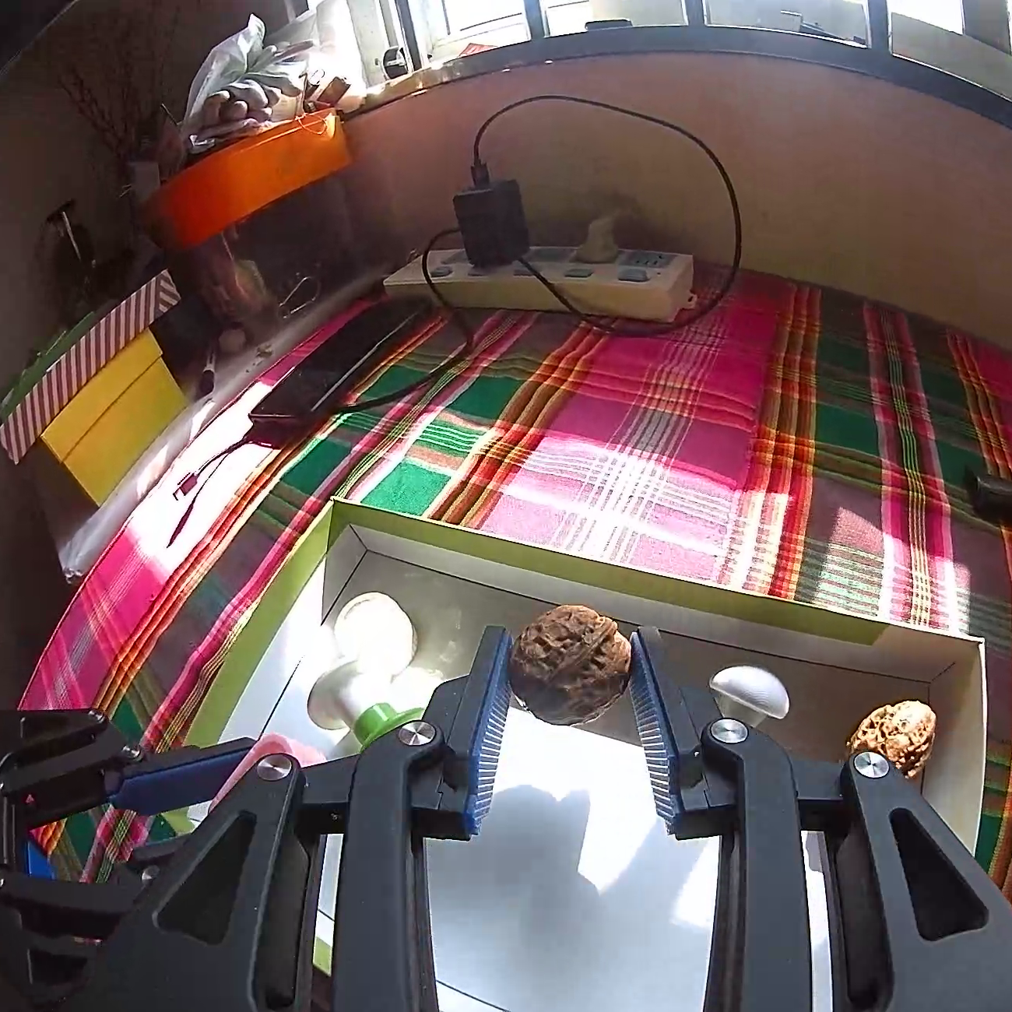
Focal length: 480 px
To touch the dark brown walnut, would the camera have to travel farther than the power strip is from it?
Answer: no
If the camera faces along -z, as in OpenGL, which would have the smaller z coordinate, the power strip or the dark brown walnut?
Answer: the power strip
If an object at the centre and the dark phone were listed from right to left, would the dark phone be listed before or after the centre object?
Answer: after
